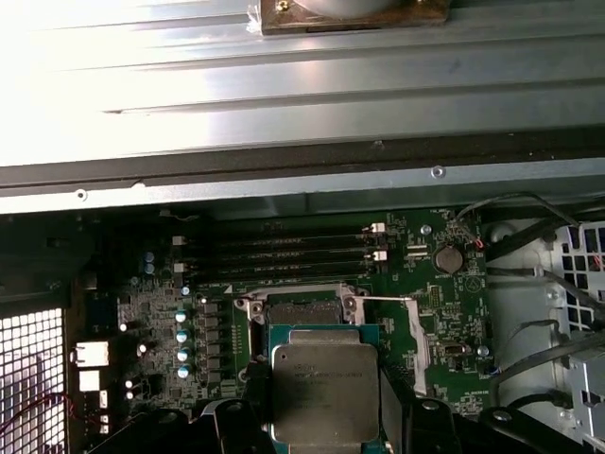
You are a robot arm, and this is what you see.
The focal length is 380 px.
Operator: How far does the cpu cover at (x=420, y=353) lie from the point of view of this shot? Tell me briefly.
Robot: 281 mm from the camera.
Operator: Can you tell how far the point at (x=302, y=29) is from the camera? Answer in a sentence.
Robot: I'd say 320 mm.
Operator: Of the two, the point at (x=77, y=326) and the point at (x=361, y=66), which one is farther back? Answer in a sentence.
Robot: My answer is the point at (x=361, y=66).
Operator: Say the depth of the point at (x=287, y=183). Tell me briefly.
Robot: 143 mm.
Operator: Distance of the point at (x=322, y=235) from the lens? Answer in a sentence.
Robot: That's 290 mm.
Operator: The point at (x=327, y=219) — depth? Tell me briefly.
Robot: Close to 290 mm.
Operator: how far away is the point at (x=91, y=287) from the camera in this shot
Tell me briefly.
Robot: Somewhere near 266 mm.
